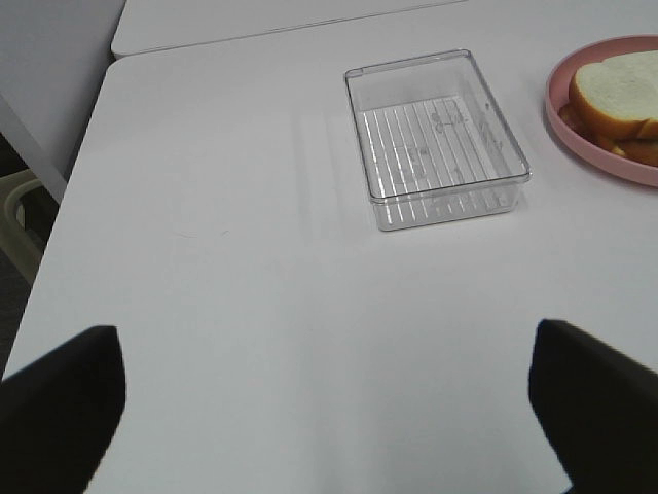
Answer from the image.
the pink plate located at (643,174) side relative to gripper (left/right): right
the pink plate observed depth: 430 mm
